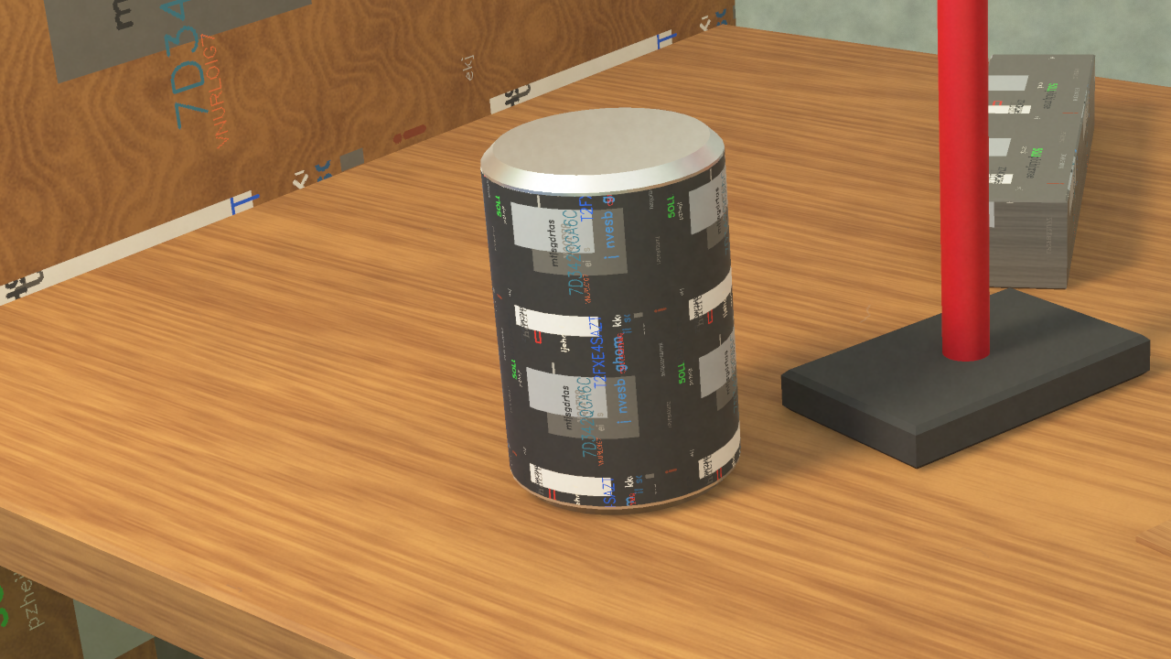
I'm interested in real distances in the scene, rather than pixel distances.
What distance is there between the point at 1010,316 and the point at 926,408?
0.081 metres

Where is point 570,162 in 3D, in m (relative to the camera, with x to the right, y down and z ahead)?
(-0.004, -0.049, 0.645)

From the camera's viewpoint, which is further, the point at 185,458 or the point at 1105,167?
the point at 1105,167

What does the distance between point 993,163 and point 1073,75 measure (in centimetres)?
12.1

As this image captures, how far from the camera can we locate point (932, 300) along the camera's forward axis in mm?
815

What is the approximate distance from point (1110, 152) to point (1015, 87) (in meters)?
0.056

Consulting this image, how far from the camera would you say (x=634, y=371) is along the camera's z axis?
65.2 cm

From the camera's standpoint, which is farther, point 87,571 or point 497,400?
point 497,400

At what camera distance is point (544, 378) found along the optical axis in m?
0.660

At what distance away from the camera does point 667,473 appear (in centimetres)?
66.7

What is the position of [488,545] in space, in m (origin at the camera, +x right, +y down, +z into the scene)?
(-0.029, 0.065, 0.663)

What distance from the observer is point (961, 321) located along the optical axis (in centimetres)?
72.0

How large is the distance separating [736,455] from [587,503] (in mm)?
53

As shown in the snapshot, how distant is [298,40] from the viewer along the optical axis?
0.976 meters

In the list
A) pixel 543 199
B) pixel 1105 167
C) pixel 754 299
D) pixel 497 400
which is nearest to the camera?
pixel 543 199

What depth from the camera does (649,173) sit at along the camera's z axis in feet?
2.081

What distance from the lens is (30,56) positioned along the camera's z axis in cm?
87.2
